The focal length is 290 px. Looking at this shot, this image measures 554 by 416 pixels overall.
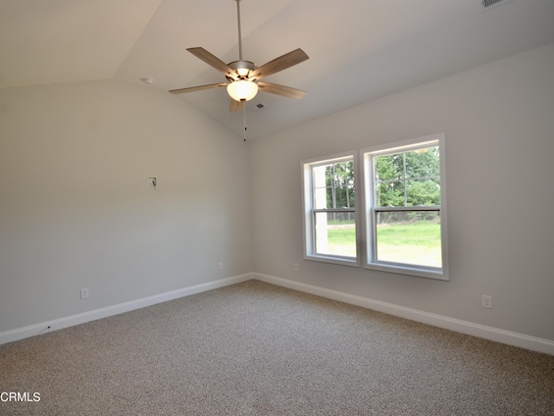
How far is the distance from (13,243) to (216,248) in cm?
264

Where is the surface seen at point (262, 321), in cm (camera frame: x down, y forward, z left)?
(136, 345, 18)

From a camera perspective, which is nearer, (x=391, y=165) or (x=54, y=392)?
(x=54, y=392)

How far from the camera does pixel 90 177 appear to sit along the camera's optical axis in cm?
365

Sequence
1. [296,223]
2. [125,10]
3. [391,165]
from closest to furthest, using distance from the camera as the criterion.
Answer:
[125,10]
[391,165]
[296,223]

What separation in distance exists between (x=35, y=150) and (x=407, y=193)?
4.39 m

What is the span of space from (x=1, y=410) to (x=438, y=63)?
15.1 feet

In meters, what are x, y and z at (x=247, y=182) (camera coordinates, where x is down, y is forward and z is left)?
(-0.49, 5.43, 0.56)

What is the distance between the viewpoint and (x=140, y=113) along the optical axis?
13.5 feet

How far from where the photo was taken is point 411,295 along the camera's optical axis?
11.1 feet

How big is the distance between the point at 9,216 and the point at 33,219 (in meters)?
0.21

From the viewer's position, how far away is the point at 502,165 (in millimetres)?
2737

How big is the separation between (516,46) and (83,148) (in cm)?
468

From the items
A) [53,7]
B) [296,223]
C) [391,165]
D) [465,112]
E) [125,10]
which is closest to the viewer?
[53,7]

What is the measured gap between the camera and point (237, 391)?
6.97ft

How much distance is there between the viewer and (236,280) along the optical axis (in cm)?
517

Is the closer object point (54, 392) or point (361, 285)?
point (54, 392)

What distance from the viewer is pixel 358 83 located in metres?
3.41

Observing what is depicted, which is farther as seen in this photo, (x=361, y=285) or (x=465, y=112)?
(x=361, y=285)

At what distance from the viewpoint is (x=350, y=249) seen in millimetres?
4147

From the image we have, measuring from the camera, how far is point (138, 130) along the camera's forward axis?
409cm

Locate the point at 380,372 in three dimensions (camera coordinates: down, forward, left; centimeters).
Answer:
(132, 235, -83)

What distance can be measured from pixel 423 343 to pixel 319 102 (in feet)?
9.95
